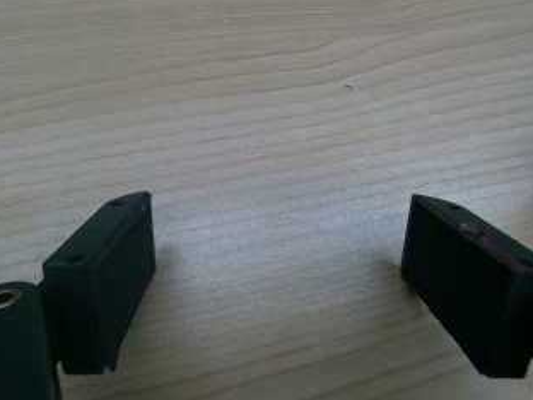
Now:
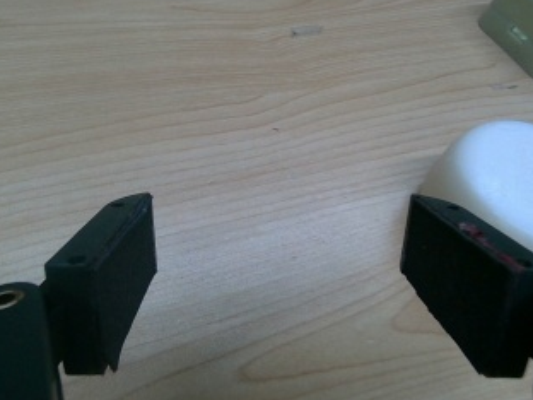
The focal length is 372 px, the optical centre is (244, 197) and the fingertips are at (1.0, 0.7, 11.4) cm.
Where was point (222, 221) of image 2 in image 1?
[273, 211]
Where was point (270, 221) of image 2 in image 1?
[341, 214]
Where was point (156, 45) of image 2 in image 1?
out of view
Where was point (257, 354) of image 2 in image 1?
out of view
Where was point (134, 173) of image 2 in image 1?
[157, 141]
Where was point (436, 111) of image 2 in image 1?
out of view
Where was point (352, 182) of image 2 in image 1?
[459, 163]
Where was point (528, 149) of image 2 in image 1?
out of view
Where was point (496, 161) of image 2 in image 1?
out of view
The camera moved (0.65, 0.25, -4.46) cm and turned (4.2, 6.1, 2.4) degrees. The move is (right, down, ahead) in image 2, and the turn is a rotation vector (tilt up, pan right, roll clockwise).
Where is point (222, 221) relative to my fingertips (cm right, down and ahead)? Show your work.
Same point in image 1: (273, 211)
Lens distortion: small
Without the rotation = (273, 211) rotated by (-4.2, -6.1, -2.4) degrees = (235, 238)
Parallax in y = 238 - 221 = 17 px
Pixels from centre = 238 - 197 = 41 px
Depth = (focal length · move down - pixels from centre · move ahead) / parallax = (372 · 0.25 - 41 · (-4.46)) / 17 = (93 - (-182.86)) / 17 = 275.86 / 17 = 16.2 cm
Right of the camera = (x - centre x) · depth / focal length = (222 - 244) · 16.2 / 372 = -1.0 cm
Down from the camera = (y - centre y) · depth / focal length = (221 - 197) · 16.2 / 372 = 1.0 cm
Offset = (right, down, depth) - fingertips = (-1.0, 1.0, 16.2) - (1.0, 0.7, 11.4) = (-2.0, 0.3, 4.8) cm
Between the fingers? no
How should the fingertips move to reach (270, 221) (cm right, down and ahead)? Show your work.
Same point in image 1: (341, 214)
Lens distortion: small
Without the rotation = (341, 214) rotated by (-4.2, -6.1, -2.4) degrees = (301, 238)
Parallax in x = 301 - 270 = 31 px
Pixels from centre = 301 - 244 = 57 px
Depth = (focal length · move right - pixels from centre · move ahead) / parallax = (372 · 0.65 - 57 · (-4.46)) / 31 = (241.8 - (-254.22)) / 31 = 496.02 / 31 = 16.0 cm
Right of the camera = (x - centre x) · depth / focal length = (270 - 244) · 16.0 / 372 = 1.1 cm
Down from the camera = (y - centre y) · depth / focal length = (221 - 197) · 16.0 / 372 = 1.0 cm
Offset = (right, down, depth) - fingertips = (1.1, 1.0, 16.0) - (1.0, 0.7, 11.4) = (0.1, 0.3, 4.6) cm
Between the fingers? no
